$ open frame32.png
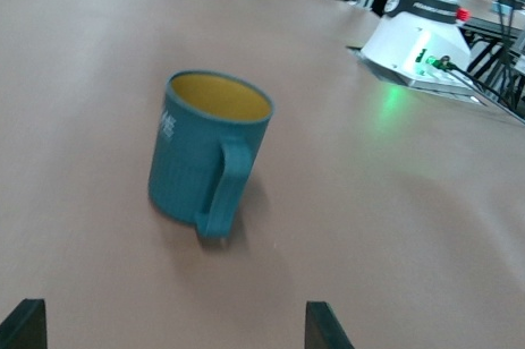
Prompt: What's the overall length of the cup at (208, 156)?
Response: ~4.6 in.

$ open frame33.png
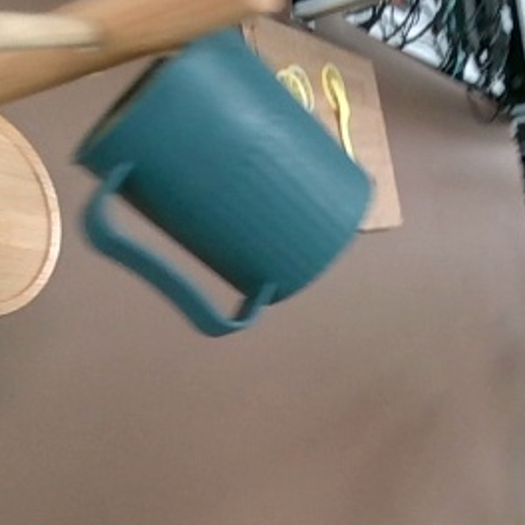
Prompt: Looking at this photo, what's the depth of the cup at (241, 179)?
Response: ~10.9 in.

